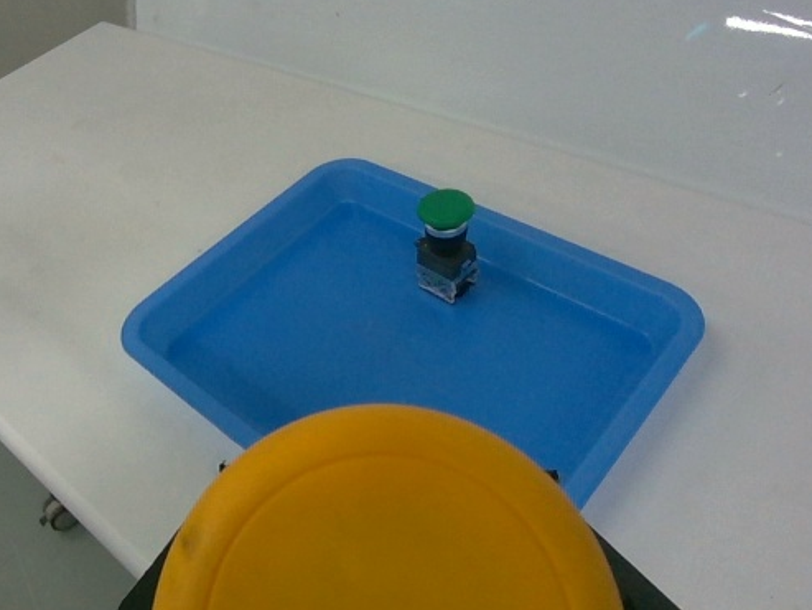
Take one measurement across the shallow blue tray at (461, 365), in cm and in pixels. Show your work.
Real size ~ 32.5 cm
Opposite edges: (197, 260), (633, 434)
Apparent size = sqrt((633 - 197)**2 + (434 - 260)**2) = 469 px
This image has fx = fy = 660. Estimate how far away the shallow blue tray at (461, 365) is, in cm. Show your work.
Depth = focal length * real size / apparent size = 660 * 32.5 / 469 = 45.7 cm
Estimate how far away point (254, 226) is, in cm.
52.5
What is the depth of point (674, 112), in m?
0.521
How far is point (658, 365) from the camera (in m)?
0.382
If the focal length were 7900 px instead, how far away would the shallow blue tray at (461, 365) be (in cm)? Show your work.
Depth = focal length * real size / apparent size = 7900 * 32.5 / 469 = 547.4 cm
